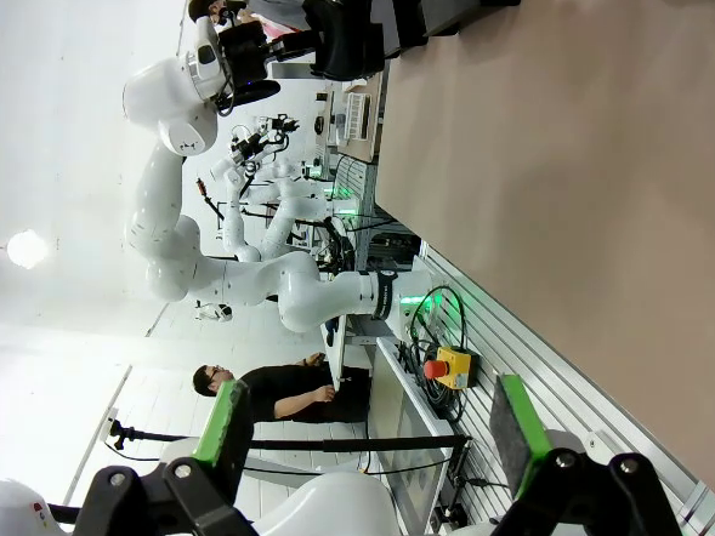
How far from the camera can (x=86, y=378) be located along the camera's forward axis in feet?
10.70

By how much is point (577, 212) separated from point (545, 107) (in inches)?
5.51

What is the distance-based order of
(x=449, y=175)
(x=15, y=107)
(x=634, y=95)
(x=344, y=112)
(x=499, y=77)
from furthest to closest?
(x=15, y=107) → (x=344, y=112) → (x=449, y=175) → (x=499, y=77) → (x=634, y=95)

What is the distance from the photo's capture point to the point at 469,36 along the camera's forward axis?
0.66 meters

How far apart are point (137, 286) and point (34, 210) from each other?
1655 millimetres

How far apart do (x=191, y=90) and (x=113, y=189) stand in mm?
4734

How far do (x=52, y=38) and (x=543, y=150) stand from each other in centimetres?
576.6

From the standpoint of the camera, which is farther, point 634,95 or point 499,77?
point 499,77

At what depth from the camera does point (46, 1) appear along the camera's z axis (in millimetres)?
3667

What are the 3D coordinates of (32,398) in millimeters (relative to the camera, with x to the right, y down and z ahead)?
(-2725, 1095, 2849)

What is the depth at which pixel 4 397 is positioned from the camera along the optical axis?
2.75 metres

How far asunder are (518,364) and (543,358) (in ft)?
0.24

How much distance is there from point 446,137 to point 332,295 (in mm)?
480

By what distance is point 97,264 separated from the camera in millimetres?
4630

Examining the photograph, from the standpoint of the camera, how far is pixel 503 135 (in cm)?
55.5

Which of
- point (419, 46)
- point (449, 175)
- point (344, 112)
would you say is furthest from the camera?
point (344, 112)

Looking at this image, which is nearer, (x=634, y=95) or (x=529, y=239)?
(x=634, y=95)

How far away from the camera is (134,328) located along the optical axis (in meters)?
4.17

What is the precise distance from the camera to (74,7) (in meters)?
3.81

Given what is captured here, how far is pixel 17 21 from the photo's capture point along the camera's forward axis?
3608mm

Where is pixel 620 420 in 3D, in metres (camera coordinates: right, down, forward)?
(0.328, 0.189, 0.456)

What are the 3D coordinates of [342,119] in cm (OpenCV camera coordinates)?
(-9.4, -96.5, 274.1)

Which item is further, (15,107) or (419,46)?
(15,107)
